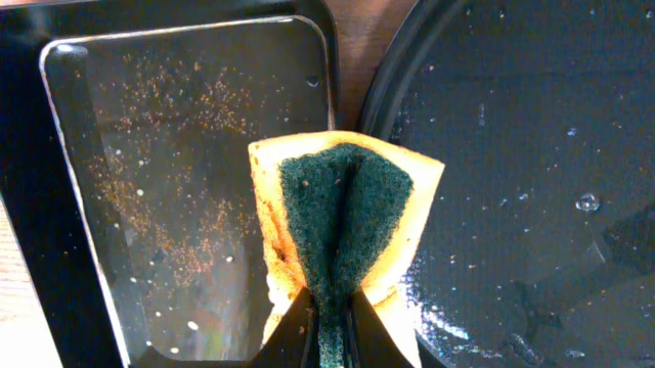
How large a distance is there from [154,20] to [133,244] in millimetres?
142

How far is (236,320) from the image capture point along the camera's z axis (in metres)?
0.233

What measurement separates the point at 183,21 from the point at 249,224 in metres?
0.123

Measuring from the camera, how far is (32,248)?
7.43 inches

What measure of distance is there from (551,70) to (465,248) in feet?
0.353

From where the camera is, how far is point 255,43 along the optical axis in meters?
0.184

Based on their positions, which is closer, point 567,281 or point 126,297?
point 567,281

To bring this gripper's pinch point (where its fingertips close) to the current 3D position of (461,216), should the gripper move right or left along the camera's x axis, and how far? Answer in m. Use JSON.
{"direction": "right", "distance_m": 0.076}

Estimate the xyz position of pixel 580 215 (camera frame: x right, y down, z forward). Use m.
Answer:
(0.144, 0.017, 0.190)

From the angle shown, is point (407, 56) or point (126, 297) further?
point (126, 297)

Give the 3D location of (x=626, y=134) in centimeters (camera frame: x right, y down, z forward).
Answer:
(16.0, -2.7, 17.8)

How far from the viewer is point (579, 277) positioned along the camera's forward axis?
0.654 ft

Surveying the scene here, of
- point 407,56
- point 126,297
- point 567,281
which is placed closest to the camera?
point 407,56

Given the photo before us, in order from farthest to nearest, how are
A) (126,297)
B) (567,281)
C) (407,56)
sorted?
(126,297)
(567,281)
(407,56)

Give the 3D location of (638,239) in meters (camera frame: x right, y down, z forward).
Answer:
(0.179, 0.032, 0.192)

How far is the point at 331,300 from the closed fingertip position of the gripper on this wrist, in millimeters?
8

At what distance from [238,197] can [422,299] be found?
0.429 ft

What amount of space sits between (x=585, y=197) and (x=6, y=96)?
0.323 metres

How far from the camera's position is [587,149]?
0.181m

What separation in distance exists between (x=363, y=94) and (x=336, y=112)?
19 mm

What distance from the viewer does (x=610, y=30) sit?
16.5 cm

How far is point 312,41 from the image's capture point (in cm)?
18.1

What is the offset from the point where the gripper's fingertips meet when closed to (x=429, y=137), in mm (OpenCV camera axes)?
(55, -60, 88)

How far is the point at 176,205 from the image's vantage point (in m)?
0.213

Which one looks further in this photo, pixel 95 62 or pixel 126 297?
pixel 126 297

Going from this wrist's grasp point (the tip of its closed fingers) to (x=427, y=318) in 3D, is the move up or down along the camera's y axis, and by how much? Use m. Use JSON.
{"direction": "down", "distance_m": 0.051}

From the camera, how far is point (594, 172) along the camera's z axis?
0.184 meters
